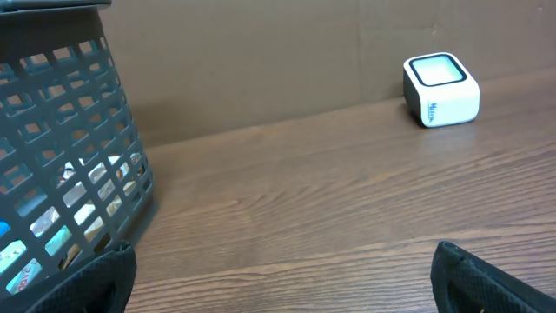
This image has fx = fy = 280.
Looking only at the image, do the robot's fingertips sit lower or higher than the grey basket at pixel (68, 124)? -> lower
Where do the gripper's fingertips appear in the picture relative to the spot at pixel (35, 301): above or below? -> above
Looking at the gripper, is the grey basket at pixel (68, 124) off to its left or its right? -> left
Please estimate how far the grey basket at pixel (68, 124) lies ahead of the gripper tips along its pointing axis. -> approximately 18.1 cm
